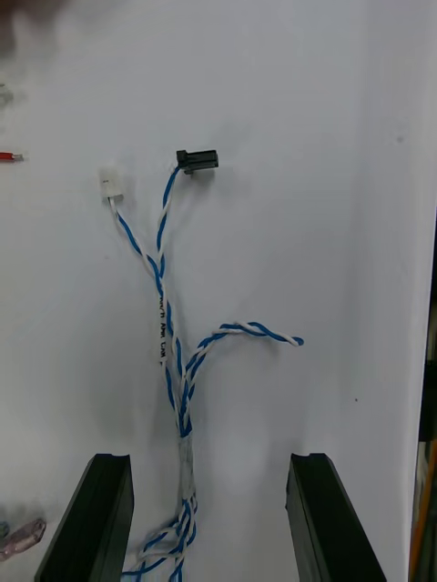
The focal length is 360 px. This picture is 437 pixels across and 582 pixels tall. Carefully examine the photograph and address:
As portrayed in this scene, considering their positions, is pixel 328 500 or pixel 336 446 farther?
pixel 336 446

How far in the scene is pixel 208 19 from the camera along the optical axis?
0.334ft

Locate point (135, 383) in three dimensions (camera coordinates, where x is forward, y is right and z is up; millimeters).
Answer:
(116, -24, -30)

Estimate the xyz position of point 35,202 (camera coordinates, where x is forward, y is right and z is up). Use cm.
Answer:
(11.0, -5.4, 2.7)

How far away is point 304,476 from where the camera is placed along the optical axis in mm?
91

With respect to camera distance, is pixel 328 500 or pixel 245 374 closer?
pixel 328 500

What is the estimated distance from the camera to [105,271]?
4.40 inches

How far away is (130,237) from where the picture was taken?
0.361 feet

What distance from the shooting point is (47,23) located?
0.10 meters

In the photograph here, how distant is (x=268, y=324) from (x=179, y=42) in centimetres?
8.7

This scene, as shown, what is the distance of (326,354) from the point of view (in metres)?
0.11

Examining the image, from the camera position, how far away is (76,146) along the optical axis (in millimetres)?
108

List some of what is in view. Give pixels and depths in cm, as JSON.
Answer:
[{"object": "pale connector", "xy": [23, 536], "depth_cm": 12.1}]

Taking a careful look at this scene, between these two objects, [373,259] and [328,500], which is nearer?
[328,500]

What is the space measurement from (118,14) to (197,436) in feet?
0.43

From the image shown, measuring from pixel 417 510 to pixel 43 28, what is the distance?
19.0 cm

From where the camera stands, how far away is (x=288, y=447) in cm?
11.6
